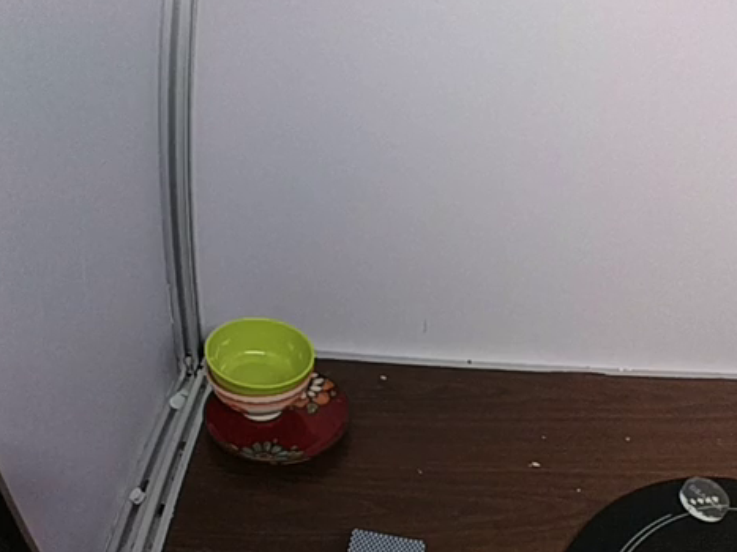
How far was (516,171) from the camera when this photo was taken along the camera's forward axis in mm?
589

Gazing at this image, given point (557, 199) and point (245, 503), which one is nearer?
point (245, 503)

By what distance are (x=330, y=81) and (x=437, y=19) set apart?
0.435 ft

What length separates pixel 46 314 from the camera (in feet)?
1.14

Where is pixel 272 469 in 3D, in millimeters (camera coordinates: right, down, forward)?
(-97, 186, 491)

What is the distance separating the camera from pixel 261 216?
0.62m

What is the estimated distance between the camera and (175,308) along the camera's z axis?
0.64m

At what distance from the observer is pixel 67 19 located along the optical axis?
32.2 centimetres

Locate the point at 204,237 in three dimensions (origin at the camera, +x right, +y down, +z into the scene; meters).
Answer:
(-0.201, -0.049, 0.631)

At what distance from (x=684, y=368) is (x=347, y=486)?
0.55 metres

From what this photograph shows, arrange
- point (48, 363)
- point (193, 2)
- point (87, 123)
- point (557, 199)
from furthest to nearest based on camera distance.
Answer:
point (557, 199) → point (193, 2) → point (87, 123) → point (48, 363)

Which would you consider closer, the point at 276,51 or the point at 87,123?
the point at 87,123

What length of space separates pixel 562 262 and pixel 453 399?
0.718 ft

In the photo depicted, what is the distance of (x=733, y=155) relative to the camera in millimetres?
561

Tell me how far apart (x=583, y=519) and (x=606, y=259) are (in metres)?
0.33

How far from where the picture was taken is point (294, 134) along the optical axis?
0.58 metres

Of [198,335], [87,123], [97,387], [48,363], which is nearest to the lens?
[48,363]

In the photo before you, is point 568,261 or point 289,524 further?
point 568,261

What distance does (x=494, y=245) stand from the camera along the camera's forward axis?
62.6 centimetres

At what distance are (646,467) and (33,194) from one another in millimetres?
639

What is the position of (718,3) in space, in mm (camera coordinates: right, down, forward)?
(405, -341, 483)

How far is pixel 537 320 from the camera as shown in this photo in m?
0.67

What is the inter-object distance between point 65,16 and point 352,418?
0.47 metres
